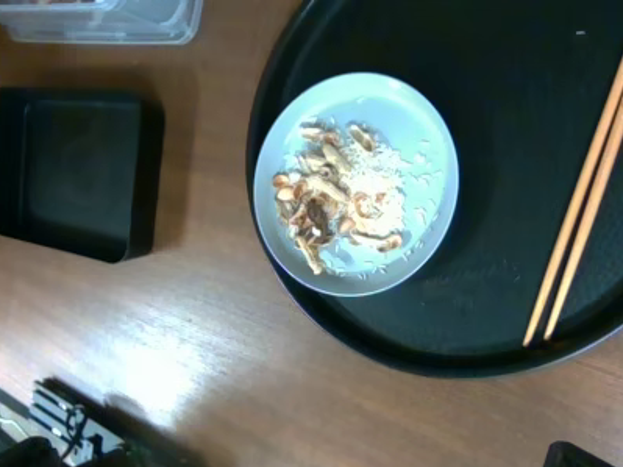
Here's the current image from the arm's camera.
For the black tray at (511, 61) to be centred across the width of the image, it must move to the left.
Moving the pale round plate at (366, 99) over to the black tray at (511, 61) requires a horizontal shift in the frame to the right.
Gripper direction (vertical, image) to get away from the pale round plate at (366, 99): down.
best vertical move in the frame to get closer to the black tray at (511, 61): up
